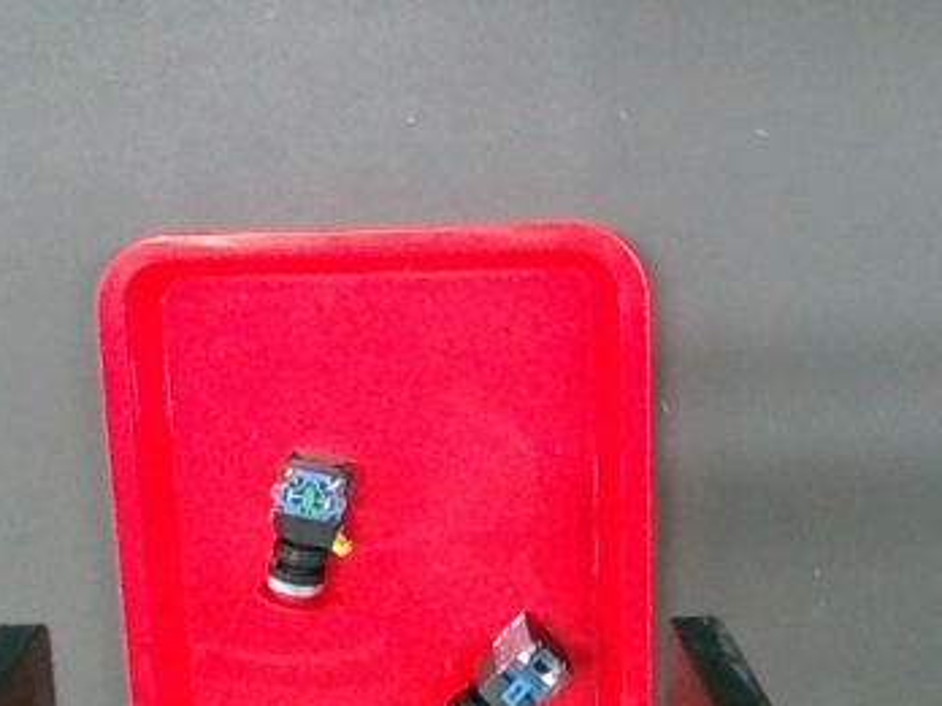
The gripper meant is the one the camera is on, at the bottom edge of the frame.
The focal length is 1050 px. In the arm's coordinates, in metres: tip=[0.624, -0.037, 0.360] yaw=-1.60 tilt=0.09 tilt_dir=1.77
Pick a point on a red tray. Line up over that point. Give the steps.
Red tray: at (461, 361)
Spot straight below the gripper: (474, 337)
Offset right in the image ≈ -0.007 m
Offset up in the image ≈ -0.011 m
Image right, in the arm's axes = (cos(yaw), sin(yaw)) = (cos(-1.60), sin(-1.60)) = (-0.029, -1.000)
Image up, in the arm's axes = (-sin(yaw), cos(yaw)) = (1.000, -0.029)
Move = offset right × image right + offset up × image up = -0.007 × (-0.029, -1.000) + (-0.011) × (1.000, -0.029) = (-0.011, 0.007) m
Goal = tip + move = (0.624, -0.037) + (-0.011, 0.007) = (0.613, -0.030) m
Length of the move = √((-0.011)² + 0.007²) = 0.013 m
Already lined up (within 0.02 m)? 0.013 < 0.02, so yes
